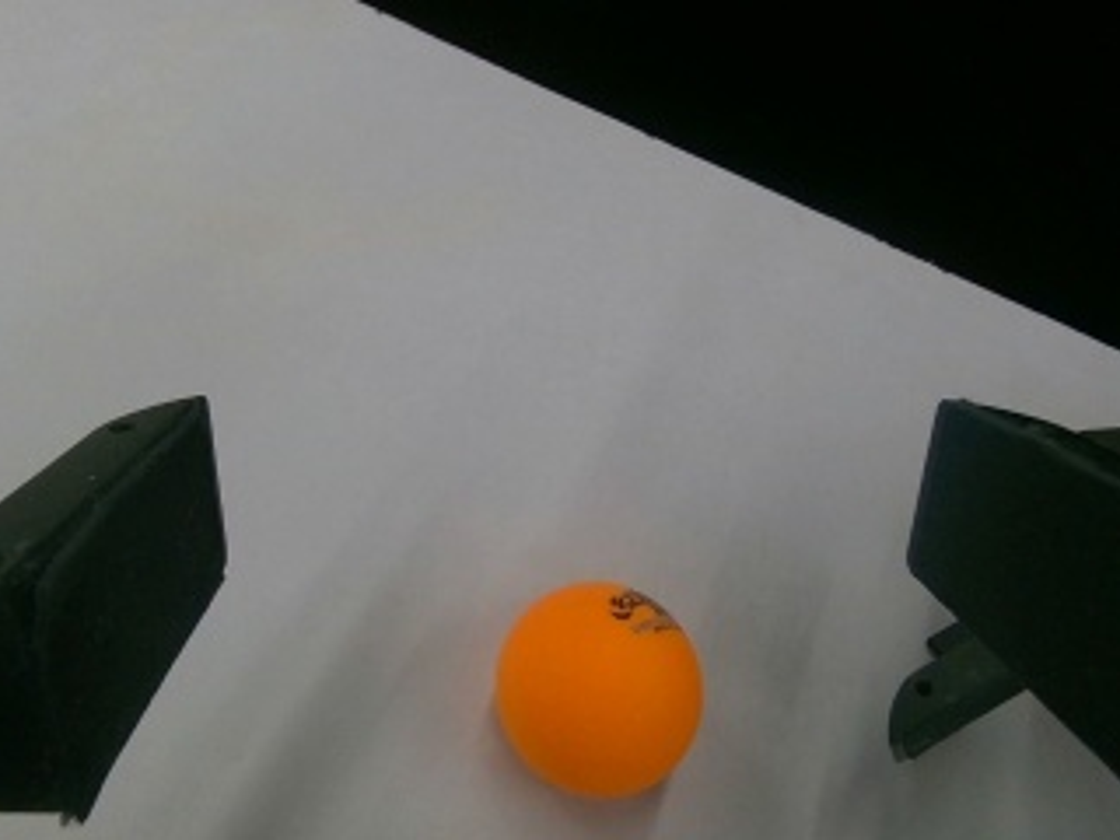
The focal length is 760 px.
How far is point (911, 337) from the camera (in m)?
0.260
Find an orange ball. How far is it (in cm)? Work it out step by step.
Location: (596, 663)
Edges: (600, 582), (600, 796)
Apparent size = 796 - 582 = 214 px
True size ≈ 3.8 cm
Depth = focal length · true size / apparent size = 760 · 3.8 / 214 = 13.5 cm
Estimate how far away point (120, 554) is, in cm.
7.4
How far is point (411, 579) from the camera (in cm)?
17.4
